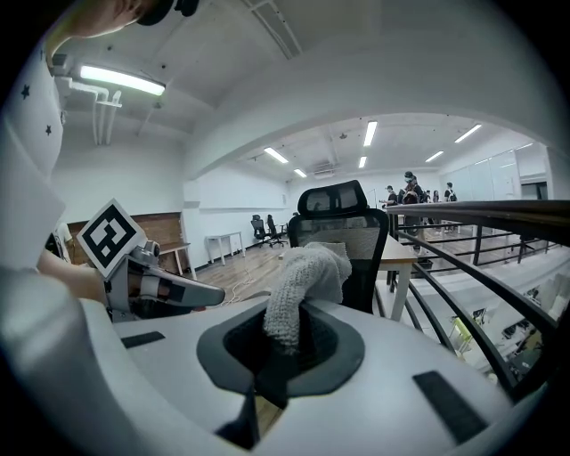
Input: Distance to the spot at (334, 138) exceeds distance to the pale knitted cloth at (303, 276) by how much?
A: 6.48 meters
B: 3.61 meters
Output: B
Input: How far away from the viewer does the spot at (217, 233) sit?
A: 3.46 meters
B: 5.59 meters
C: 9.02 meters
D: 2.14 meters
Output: A
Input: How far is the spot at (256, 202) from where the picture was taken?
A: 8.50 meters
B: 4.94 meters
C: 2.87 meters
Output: B
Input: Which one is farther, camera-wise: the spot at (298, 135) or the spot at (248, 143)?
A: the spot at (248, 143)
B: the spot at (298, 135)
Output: B
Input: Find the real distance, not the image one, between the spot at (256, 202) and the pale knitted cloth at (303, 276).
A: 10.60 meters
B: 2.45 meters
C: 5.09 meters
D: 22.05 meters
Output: C
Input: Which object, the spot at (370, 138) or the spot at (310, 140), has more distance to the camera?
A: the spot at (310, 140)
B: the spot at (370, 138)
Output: A
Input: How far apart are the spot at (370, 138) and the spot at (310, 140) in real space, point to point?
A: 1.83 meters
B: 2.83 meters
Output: A
